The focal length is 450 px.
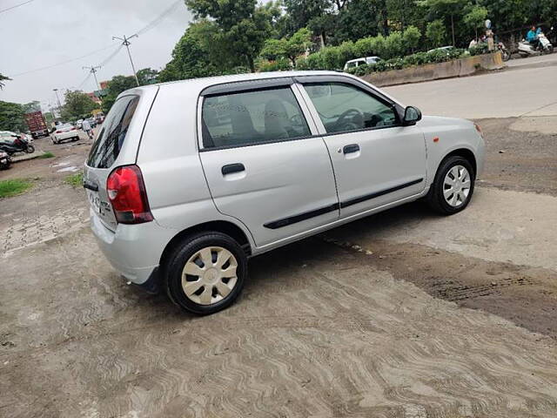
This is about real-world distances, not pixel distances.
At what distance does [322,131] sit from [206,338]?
193 cm

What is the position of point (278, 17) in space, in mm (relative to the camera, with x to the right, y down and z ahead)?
(36, -15657, 37094)

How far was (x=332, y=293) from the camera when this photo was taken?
362 cm

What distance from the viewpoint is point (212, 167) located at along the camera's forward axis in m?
3.34

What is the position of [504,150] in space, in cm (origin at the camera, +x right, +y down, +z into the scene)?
(360, -94, 722)

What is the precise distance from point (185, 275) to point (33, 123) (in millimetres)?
61600

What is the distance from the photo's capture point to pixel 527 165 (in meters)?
6.19

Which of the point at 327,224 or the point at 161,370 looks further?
the point at 327,224

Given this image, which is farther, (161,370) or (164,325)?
(164,325)

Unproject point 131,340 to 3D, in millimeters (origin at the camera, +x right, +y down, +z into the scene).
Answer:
(-1109, 990, 3422)

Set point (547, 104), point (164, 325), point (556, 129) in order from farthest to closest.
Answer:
point (547, 104) > point (556, 129) > point (164, 325)

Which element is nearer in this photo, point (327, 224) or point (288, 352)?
point (288, 352)

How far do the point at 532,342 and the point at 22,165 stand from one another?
20.6m

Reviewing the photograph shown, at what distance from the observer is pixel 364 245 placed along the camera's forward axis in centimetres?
448

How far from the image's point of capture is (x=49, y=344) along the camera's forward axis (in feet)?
11.7

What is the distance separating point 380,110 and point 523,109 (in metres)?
7.28

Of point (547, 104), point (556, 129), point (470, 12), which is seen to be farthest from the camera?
point (470, 12)

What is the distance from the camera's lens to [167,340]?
10.9ft

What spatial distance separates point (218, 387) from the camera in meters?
2.70

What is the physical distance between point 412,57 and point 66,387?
23435 millimetres

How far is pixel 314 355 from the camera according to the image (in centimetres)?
285

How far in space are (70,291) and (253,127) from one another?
102 inches

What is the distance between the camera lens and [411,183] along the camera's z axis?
4.44 metres
